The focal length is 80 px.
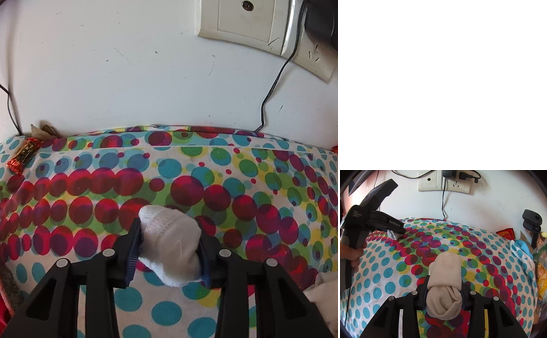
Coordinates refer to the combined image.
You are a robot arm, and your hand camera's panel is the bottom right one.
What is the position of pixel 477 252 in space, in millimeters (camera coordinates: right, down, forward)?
(81, -12, 174)

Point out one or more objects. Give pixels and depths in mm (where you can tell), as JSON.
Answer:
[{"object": "cream sock", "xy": [445, 280], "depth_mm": 79}, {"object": "white sock", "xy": [393, 235], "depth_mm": 170}, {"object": "dotted cloth", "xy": [385, 267], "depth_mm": 139}, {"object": "black clamp stand", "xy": [532, 226]}]

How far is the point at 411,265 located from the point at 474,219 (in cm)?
24.1

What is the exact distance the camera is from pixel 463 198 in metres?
0.190

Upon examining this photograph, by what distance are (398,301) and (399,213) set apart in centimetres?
35.6

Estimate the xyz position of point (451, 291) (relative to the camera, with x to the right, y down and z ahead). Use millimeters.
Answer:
(9, 33, 75)

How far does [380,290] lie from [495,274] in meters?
0.230

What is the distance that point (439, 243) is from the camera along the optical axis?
7.36 inches

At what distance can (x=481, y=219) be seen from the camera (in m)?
0.226

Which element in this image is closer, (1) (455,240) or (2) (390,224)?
(2) (390,224)

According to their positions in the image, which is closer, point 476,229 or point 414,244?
point 414,244

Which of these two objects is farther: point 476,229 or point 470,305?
point 476,229

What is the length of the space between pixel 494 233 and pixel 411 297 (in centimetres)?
31.8

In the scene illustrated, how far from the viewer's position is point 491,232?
0.248m

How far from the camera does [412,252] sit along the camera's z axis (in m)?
0.168

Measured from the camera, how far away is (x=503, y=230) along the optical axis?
21.9cm

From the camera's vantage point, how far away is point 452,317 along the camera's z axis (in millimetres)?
66

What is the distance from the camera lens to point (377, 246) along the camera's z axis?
180mm
